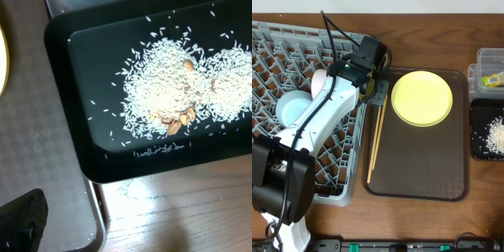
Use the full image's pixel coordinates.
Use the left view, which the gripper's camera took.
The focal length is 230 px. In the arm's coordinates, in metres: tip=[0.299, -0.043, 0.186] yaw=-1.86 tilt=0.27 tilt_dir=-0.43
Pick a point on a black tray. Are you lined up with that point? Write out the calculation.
Black tray: at (94, 63)
Spot straight below the gripper: (149, 128)
Gap right in the picture ≈ -0.065 m
Gap up in the picture ≈ 0.079 m
Picture right, in the arm's axes = (cos(yaw), sin(yaw)) = (cos(-1.86), sin(-1.86)) = (-0.285, -0.958)
Picture up, in the arm's axes = (-sin(yaw), cos(yaw)) = (0.958, -0.285)
Move = gap right × picture right + gap up × picture up = -0.065 × (-0.285, -0.958) + 0.079 × (0.958, -0.285) = (0.094, 0.040) m
Goal = tip + move = (0.299, -0.043) + (0.094, 0.040) = (0.393, -0.003) m
Distance to move = √(0.094² + 0.040²) = 0.102 m
Lined up (within 0.02 m)? 0.102 ≥ 0.02, so no
